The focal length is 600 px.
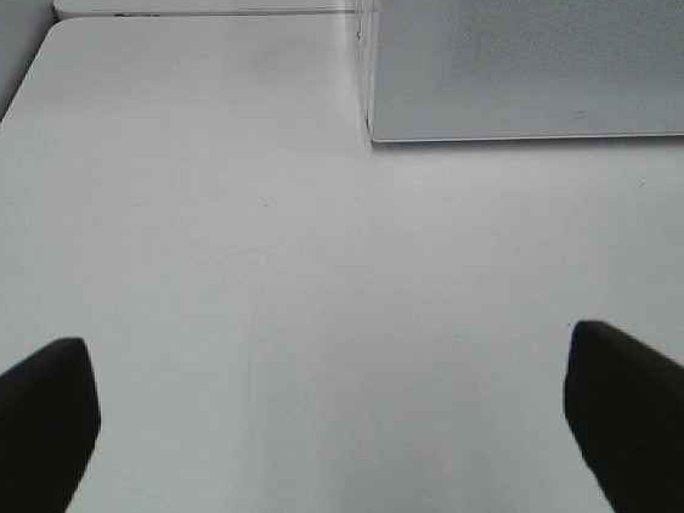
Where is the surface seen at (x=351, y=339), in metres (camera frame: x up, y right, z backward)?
(-0.058, 0.007, -0.422)

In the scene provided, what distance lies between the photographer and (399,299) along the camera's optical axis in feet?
1.456

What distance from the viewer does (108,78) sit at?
0.620 m

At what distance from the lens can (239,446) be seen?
0.373 m

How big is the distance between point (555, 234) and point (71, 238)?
0.388 meters

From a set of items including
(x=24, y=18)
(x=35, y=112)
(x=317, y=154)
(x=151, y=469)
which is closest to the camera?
(x=151, y=469)

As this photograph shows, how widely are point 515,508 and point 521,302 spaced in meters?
0.147

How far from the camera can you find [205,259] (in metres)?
0.467

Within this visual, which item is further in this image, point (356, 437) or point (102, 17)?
point (102, 17)

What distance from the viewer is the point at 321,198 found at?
509 millimetres

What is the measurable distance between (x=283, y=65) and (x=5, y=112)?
28.7cm

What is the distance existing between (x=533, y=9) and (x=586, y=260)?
19.3cm

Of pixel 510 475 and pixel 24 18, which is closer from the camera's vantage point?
pixel 510 475

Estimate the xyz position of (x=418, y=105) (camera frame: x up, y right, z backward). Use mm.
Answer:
(128, 65, -505)

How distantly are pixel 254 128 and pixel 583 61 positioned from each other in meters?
0.292

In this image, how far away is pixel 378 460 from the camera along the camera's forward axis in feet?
1.212

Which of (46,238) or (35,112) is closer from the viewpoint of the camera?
(46,238)

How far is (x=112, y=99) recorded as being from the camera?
0.597 metres

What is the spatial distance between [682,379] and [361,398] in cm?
31.0

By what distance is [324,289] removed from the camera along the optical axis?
449 millimetres

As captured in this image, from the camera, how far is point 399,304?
44.2cm

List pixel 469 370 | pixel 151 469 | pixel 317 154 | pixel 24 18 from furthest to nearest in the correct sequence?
1. pixel 24 18
2. pixel 317 154
3. pixel 469 370
4. pixel 151 469

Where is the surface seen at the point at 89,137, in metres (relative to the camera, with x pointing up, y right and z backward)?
(0.111, -0.237, -0.559)
